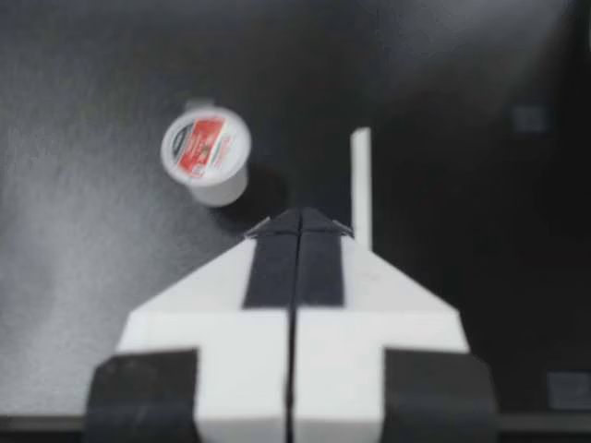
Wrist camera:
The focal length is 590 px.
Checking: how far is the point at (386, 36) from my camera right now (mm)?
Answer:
Looks like 403 mm.
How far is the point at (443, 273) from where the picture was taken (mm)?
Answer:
Maybe 338 mm.
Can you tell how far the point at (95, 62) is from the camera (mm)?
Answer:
Somewhere near 405 mm.
